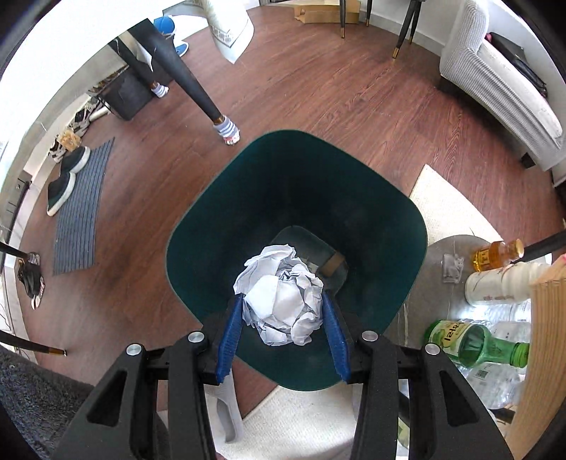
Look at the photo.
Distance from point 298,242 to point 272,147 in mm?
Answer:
266 millimetres
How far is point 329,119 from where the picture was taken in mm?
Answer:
567 millimetres
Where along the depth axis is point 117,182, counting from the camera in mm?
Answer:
584 millimetres
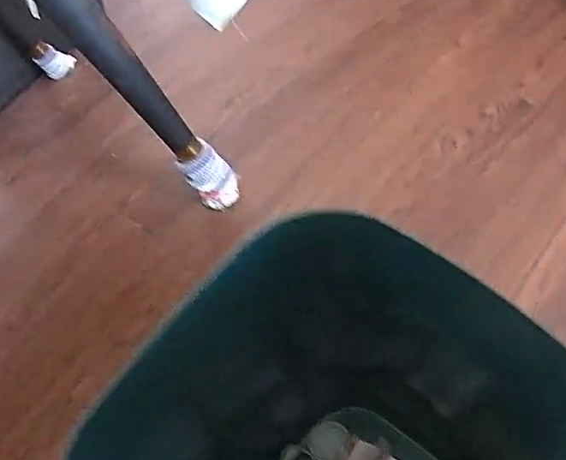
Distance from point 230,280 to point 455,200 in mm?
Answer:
417 millimetres
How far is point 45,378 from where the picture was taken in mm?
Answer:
565 millimetres
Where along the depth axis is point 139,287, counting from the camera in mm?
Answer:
611 millimetres
